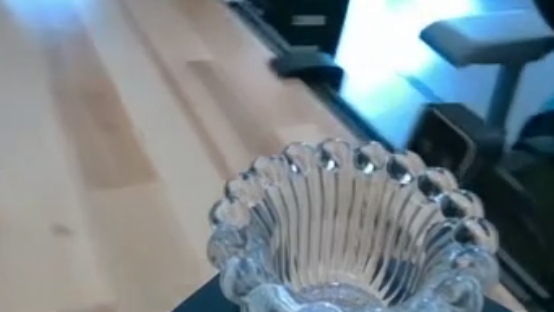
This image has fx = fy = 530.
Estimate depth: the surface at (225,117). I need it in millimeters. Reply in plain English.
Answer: The camera is separated from the surface at (225,117) by 374 millimetres.
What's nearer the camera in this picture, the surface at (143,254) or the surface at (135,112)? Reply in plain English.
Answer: Looking at the surface at (143,254) and the surface at (135,112), the camera sits closer to the surface at (143,254).
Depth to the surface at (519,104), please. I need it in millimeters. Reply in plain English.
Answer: The distance from the camera to the surface at (519,104) is 983 millimetres.
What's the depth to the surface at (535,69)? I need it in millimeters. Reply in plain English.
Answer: The surface at (535,69) lies at roughly 927 millimetres from the camera.
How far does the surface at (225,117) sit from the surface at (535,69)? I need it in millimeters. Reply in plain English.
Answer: The surface at (535,69) and the surface at (225,117) sit about 749 millimetres from each other.
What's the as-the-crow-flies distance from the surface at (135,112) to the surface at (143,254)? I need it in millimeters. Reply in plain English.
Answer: The vector from the surface at (135,112) to the surface at (143,254) has a length of 134 millimetres.
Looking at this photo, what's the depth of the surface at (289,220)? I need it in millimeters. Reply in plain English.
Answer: The surface at (289,220) lies at roughly 84 millimetres from the camera.
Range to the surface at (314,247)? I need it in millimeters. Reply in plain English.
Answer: From the lens, the surface at (314,247) is about 88 millimetres away.
